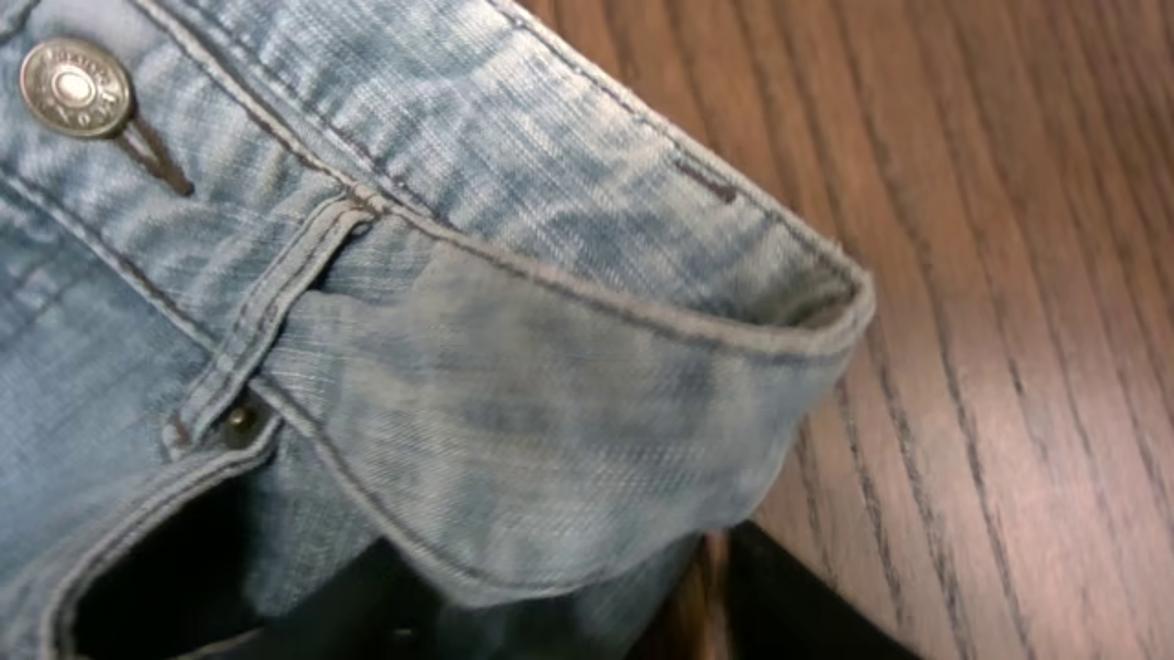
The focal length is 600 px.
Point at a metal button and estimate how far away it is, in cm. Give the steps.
Pixel: (76, 83)
Opposite edges: (77, 41), (77, 136)
Size in pixels = 136 - 41 = 95 px
Real size ≈ 1.6 cm
Depth = focal length · real size / size in pixels = 600 · 1.6 / 95 = 10.1 cm
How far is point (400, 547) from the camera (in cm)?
8.0
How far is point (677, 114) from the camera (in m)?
0.11
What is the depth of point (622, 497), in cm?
8.3
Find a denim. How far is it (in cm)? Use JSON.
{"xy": [532, 319], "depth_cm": 9.1}
